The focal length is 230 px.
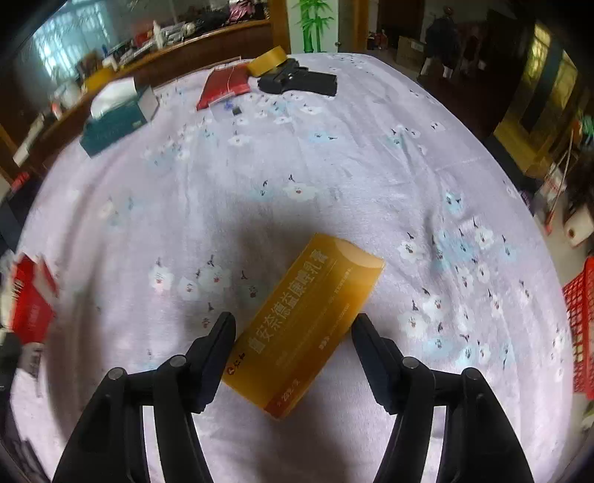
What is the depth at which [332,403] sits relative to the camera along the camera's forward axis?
115 mm

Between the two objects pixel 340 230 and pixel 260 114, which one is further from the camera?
pixel 260 114

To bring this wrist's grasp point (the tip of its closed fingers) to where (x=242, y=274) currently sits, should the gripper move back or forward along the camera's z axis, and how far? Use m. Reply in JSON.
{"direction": "forward", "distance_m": 0.027}

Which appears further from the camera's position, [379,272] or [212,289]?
[212,289]

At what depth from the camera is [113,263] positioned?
0.556 ft

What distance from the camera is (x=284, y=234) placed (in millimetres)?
167

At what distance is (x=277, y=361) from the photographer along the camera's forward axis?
4.14 inches

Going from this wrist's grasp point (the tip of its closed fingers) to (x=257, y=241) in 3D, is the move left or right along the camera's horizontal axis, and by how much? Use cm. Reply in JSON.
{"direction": "left", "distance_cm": 2.7}

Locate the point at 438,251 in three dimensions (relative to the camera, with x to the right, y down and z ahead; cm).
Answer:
(11.2, -0.4, 14.9)

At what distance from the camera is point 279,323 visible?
0.113 metres

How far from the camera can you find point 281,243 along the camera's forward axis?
16.4 cm

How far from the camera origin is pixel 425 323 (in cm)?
12.9

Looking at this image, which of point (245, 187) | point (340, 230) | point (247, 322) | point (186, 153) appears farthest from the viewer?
point (186, 153)

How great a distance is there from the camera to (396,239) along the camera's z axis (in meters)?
0.157

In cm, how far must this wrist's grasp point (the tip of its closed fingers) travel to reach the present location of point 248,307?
3.5

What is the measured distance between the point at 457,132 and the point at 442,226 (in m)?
0.183

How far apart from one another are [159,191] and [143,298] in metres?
0.113

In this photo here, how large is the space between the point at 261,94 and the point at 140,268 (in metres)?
0.276

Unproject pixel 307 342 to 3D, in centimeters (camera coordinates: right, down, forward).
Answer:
(0.7, 4.3, 10.8)

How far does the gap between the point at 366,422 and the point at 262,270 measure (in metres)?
0.123

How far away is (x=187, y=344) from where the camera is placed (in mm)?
137

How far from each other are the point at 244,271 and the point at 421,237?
135mm

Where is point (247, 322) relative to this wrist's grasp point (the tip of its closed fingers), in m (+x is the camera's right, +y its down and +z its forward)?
(-0.031, 0.006, 0.013)

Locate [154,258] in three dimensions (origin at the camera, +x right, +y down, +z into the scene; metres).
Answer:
(-0.117, 0.001, 0.168)

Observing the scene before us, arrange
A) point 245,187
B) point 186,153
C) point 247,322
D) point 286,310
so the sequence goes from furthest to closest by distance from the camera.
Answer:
point 186,153 > point 245,187 > point 247,322 > point 286,310

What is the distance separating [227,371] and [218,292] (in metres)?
0.061

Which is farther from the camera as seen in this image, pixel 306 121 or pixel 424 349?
pixel 306 121
